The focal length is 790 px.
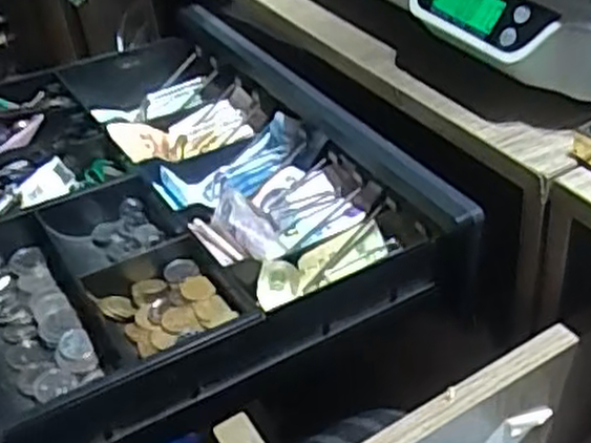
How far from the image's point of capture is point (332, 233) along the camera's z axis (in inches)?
20.71

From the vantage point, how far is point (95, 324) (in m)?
0.461

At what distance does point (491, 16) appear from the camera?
442mm

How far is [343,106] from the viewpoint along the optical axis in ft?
1.846

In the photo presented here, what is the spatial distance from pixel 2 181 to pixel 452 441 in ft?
1.199

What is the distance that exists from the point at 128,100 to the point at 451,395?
0.443 metres

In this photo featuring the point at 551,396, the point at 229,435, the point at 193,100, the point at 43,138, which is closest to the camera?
the point at 229,435

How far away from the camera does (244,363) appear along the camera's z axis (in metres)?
0.433

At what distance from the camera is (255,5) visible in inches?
26.15

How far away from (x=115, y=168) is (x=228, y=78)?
6.31 inches

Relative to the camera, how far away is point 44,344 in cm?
46.6

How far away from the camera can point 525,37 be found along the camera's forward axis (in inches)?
16.42

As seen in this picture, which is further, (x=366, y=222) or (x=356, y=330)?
(x=366, y=222)

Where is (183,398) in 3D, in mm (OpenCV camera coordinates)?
(-58, 92, 420)

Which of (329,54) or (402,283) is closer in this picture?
(402,283)

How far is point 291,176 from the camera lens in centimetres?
56.6

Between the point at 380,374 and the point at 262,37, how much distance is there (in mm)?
322

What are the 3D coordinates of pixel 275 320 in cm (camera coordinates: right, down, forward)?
(-1.0, 5.4, 42.9)

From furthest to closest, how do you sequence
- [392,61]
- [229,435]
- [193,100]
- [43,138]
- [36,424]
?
[193,100]
[43,138]
[392,61]
[36,424]
[229,435]

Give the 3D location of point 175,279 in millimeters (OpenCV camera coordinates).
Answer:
(-71, 35, 484)

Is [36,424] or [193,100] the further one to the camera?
[193,100]

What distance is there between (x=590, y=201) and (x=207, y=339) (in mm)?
206

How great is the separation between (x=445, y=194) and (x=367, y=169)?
80 millimetres
